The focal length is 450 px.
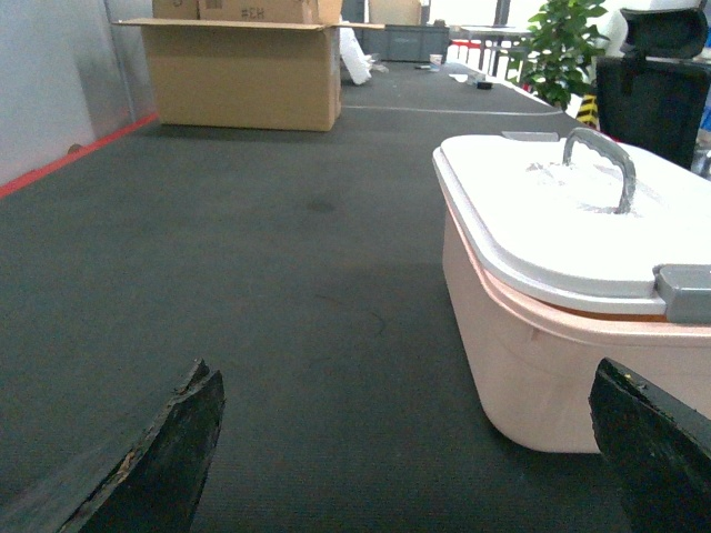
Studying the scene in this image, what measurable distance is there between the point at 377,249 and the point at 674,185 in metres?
0.340

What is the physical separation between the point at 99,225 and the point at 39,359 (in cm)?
30.5

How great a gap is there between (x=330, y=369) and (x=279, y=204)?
0.408 meters

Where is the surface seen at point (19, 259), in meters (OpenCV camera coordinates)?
(-0.438, -0.024, 0.565)

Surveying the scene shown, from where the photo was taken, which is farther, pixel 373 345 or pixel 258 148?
pixel 258 148

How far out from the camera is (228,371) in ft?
1.319

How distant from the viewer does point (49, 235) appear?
24.59 inches

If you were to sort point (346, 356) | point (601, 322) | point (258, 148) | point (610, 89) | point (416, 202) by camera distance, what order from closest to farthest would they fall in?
1. point (601, 322)
2. point (346, 356)
3. point (416, 202)
4. point (258, 148)
5. point (610, 89)

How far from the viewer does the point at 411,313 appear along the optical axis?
18.96 inches

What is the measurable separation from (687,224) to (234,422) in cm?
36.6

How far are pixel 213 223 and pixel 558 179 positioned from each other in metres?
0.484

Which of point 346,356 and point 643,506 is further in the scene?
point 346,356

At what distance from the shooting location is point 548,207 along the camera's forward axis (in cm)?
33.3

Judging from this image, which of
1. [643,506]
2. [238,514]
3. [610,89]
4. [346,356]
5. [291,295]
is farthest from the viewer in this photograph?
[610,89]

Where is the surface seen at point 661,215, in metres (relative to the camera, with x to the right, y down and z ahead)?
(0.216, -0.046, 0.325)

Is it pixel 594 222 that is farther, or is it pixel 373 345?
pixel 373 345

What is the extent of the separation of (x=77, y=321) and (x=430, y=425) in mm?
369

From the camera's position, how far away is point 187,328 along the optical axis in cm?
45.4

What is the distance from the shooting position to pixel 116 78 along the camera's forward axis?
111.9 centimetres

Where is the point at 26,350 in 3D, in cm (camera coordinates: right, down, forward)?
(-31.9, 6.8, 41.9)

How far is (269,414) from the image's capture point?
36.2cm

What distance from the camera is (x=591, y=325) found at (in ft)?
0.777

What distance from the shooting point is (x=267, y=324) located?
0.461 meters
